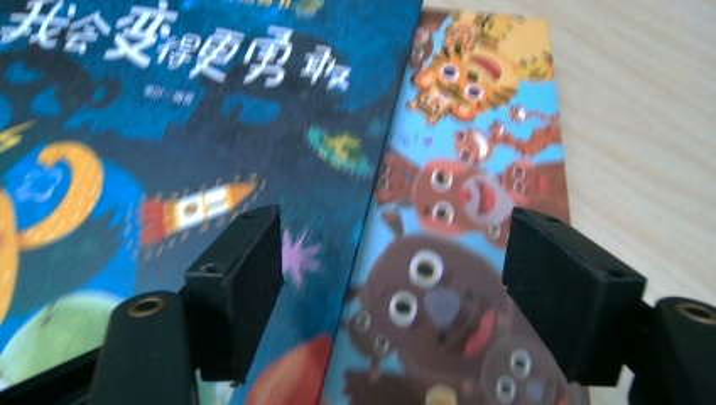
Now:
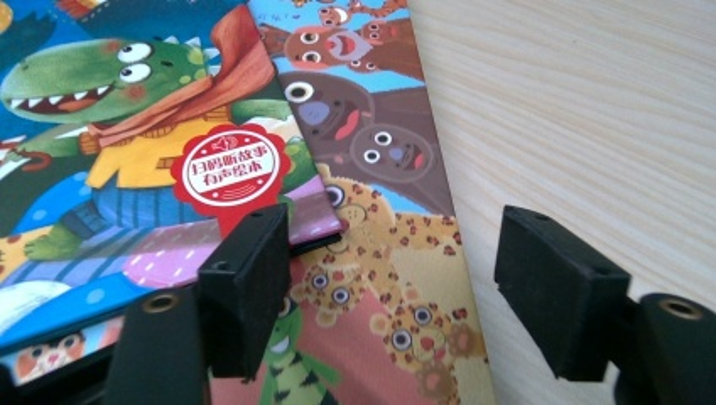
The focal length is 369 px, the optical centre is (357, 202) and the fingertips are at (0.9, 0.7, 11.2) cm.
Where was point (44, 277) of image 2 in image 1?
out of view
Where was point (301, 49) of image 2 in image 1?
[431, 197]
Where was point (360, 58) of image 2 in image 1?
[500, 222]
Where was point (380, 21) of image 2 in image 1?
[528, 162]
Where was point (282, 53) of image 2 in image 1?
[410, 199]
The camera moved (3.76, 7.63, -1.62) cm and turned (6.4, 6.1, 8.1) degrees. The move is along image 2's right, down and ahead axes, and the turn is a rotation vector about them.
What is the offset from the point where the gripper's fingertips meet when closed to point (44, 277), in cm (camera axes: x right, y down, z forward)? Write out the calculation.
Match in image 1: out of view, so can't triangulate
Depth ≈ 9.3 cm
Right of the camera = (x − centre x) × depth ÷ focal length = (44 − 357) × 9.3 ÷ 369 = -7.9 cm
Down from the camera = (y − centre y) × depth ÷ focal length = (277 − 202) × 9.3 ÷ 369 = 1.9 cm
Offset = (right, down, depth) − fingertips = (-7.9, 1.9, 9.3) − (0.9, 0.7, 11.2) = (-8.8, 1.2, -1.9) cm
Between the fingers? no
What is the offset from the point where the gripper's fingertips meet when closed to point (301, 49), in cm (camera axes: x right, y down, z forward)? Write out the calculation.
Match in image 1: (431, 197)
Lens distortion: small
Corrected for the turn = (431, 197) rotated by (-6.4, -6.1, -8.1) degrees = (393, 230)
Shift in y = 230 − 49 = 181 px
Pixels from centre = 230 − 202 = 28 px
Depth = (focal length × move down − pixels from centre × move ahead) ÷ shift = (369 × 7.63 − 28 × (-1.62)) ÷ 181 = (2815.47 − (-45.36)) ÷ 181 = 2860.83 ÷ 181 = 15.8 cm
Right of the camera = (x − centre x) × depth ÷ focal length = (301 − 357) × 15.8 ÷ 369 = -2.4 cm
Down from the camera = (y − centre y) × depth ÷ focal length = (49 − 202) × 15.8 ÷ 369 = -6.6 cm
Offset = (right, down, depth) − fingertips = (-2.4, -6.6, 15.8) − (0.9, 0.7, 11.2) = (-3.3, -7.3, 4.6) cm
Between the fingers? no
